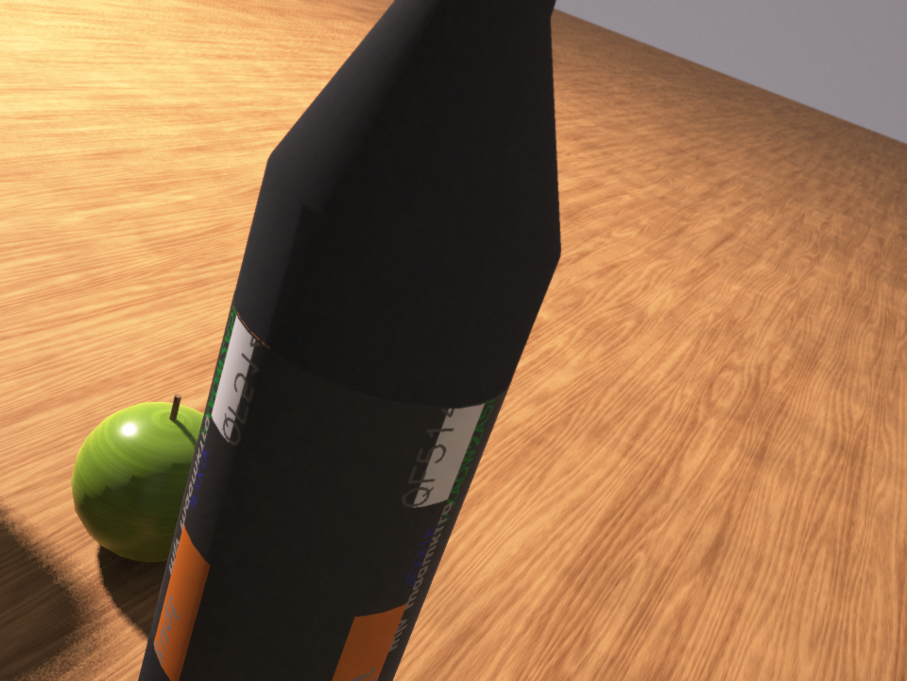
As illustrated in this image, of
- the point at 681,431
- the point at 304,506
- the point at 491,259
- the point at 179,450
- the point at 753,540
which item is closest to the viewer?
the point at 491,259

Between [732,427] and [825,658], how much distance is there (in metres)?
0.231

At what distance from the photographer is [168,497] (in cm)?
33.1

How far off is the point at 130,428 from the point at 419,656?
13.9 centimetres

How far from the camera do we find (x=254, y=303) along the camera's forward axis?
0.222 meters

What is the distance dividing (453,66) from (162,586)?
0.170 m

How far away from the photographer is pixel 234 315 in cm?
23.2

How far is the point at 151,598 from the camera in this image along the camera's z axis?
34.4 centimetres

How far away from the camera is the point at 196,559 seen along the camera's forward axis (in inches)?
9.80

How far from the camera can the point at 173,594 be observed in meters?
0.261

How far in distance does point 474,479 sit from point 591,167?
910 millimetres

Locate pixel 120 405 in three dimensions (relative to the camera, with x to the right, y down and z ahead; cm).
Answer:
(-15.8, 3.1, 44.6)

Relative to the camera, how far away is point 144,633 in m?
0.328

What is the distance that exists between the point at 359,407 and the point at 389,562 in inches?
1.91

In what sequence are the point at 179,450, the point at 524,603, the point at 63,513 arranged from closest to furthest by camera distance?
the point at 179,450, the point at 63,513, the point at 524,603

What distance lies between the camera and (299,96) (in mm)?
1136

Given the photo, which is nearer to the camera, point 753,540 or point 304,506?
point 304,506

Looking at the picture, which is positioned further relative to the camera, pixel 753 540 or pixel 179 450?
pixel 753 540

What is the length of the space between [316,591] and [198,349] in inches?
11.93

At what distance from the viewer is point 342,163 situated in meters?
0.204

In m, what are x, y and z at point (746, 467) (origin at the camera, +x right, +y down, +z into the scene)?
(0.189, 0.082, 0.608)

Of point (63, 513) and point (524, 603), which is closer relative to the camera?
point (63, 513)

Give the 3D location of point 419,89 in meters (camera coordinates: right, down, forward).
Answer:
(-0.007, -0.053, 0.201)
